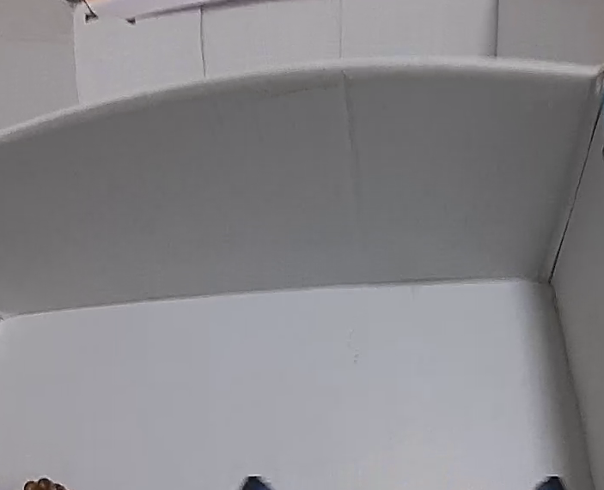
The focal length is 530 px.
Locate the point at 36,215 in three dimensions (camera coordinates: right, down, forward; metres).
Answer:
(-0.128, -0.020, 0.233)

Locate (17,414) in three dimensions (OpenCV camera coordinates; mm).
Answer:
(-160, 81, 250)

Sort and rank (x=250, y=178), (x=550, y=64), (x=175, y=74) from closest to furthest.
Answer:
1. (x=550, y=64)
2. (x=250, y=178)
3. (x=175, y=74)

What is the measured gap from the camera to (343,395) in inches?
8.76

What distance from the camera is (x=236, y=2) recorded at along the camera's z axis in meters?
0.389

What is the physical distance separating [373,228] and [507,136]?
71 millimetres

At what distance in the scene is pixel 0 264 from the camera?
0.260 meters

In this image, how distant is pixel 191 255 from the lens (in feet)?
0.823

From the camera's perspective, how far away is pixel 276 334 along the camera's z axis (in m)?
0.251

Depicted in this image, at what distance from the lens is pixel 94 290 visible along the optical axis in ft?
0.898

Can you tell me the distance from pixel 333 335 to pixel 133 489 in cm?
11.7

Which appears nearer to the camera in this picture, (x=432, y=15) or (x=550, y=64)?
(x=550, y=64)

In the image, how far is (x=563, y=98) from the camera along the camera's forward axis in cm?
17.0

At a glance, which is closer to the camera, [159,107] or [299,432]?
[159,107]

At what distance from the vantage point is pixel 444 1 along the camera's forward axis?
1.208ft

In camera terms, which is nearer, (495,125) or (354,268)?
(495,125)

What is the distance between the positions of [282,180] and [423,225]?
64 mm

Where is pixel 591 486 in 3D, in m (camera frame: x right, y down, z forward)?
(0.114, 0.094, 0.172)

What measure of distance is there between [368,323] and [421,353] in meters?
0.030

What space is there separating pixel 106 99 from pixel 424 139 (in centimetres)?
12.2

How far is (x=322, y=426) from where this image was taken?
0.215m

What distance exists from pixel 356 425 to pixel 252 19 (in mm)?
318

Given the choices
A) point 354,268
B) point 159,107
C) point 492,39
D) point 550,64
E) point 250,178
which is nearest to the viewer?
point 550,64
